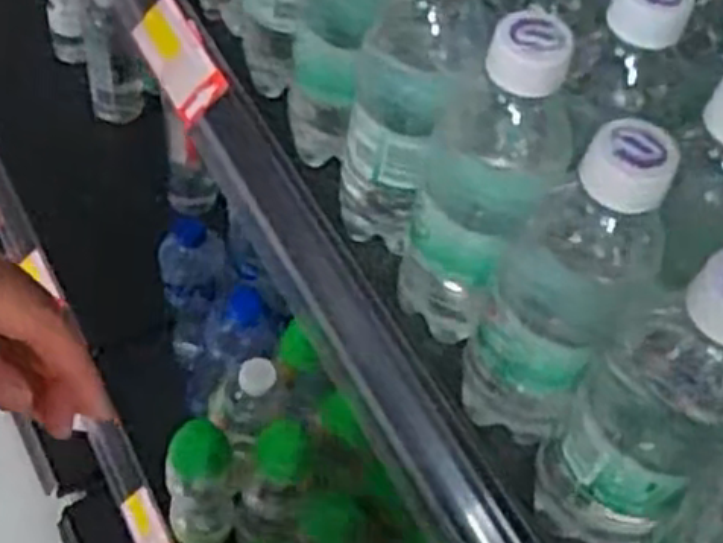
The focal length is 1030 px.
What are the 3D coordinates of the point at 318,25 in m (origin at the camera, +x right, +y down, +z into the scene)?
(-0.023, -0.131, 0.545)

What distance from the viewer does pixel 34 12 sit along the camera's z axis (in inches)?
57.50

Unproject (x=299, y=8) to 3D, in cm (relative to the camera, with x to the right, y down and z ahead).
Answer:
(-3.3, -14.2, 55.3)

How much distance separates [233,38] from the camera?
663 millimetres

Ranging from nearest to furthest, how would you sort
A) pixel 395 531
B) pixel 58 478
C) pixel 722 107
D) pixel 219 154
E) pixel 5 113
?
1. pixel 722 107
2. pixel 219 154
3. pixel 395 531
4. pixel 58 478
5. pixel 5 113

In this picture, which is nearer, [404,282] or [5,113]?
[404,282]

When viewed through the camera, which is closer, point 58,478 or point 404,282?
point 404,282

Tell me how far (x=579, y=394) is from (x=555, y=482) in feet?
0.220

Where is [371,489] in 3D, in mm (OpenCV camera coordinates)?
(8, 195, 931)

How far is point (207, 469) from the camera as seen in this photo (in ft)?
3.042

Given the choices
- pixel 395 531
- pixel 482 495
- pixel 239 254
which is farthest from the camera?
pixel 239 254

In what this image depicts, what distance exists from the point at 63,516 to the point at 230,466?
61.5cm

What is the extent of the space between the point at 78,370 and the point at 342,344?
0.196 meters

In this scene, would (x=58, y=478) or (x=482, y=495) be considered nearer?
(x=482, y=495)

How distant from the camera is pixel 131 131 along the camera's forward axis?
4.843 feet

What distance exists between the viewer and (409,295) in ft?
1.782

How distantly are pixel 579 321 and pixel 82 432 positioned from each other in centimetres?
106.1

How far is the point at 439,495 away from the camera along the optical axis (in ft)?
1.741

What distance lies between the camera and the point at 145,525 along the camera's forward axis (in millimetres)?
1068

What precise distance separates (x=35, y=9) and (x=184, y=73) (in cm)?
90.5

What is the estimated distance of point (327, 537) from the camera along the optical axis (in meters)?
0.896

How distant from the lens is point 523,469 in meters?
0.495
